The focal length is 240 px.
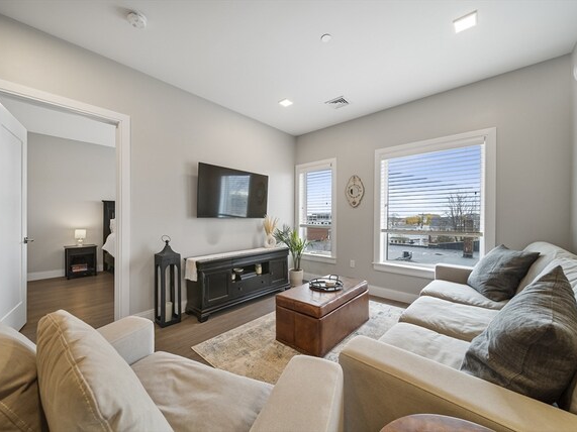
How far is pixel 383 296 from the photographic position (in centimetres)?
361

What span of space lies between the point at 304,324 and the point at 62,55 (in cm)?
322

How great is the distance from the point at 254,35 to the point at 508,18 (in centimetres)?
205

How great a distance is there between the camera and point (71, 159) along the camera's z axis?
4.71 meters

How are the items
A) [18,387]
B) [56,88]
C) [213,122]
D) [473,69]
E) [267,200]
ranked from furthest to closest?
[267,200] → [213,122] → [473,69] → [56,88] → [18,387]

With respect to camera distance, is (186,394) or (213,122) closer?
(186,394)

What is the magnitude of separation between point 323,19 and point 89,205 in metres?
5.54

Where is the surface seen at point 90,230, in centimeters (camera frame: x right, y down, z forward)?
(-419, 31, 496)

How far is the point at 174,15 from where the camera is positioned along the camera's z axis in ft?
6.24

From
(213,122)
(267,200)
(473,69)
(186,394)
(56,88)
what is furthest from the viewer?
(267,200)

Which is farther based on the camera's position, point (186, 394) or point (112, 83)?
point (112, 83)

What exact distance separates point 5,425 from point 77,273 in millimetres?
5199

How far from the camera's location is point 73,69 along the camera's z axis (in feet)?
7.12

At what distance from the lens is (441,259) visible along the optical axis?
3.25 metres

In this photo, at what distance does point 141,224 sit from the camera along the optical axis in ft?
8.65

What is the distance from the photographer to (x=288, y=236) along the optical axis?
4.31m

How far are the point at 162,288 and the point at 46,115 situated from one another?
3464 millimetres

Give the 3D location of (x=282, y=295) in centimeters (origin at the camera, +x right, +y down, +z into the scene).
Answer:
(-6, 72, 223)

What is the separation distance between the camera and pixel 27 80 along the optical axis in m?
1.94

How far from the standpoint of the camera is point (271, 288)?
3.63 m

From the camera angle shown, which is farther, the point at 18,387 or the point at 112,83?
the point at 112,83

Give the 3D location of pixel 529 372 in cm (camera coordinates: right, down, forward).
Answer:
(78, 51, 84)

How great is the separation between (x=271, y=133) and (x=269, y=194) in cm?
105
